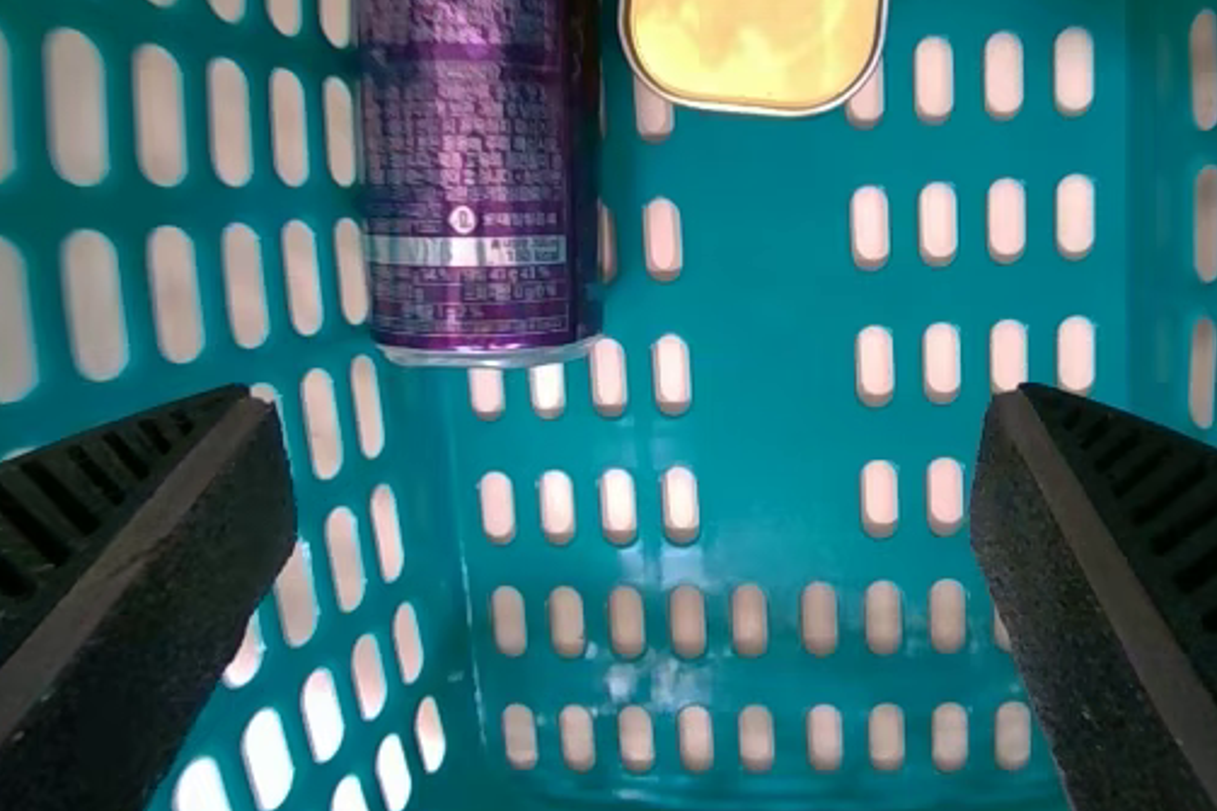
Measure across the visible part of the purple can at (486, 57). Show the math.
Actual span ≈ 5.2 cm
Edge pixels: (360, 62), (592, 53)
Span in the image = sqrt((592 - 360)^2 + (62 - 53)^2) = 232 px
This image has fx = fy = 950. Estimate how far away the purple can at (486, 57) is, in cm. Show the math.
Distance from the camera = focal length * actual span / span in the image = 950 * 5.2 / 232 = 21.3 cm
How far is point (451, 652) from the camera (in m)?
0.270
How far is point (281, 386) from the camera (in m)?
0.205
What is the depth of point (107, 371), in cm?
16.3
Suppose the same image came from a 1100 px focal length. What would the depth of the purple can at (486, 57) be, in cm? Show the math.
Distance from the camera = focal length * actual span / span in the image = 1100 * 5.2 / 232 = 24.7 cm
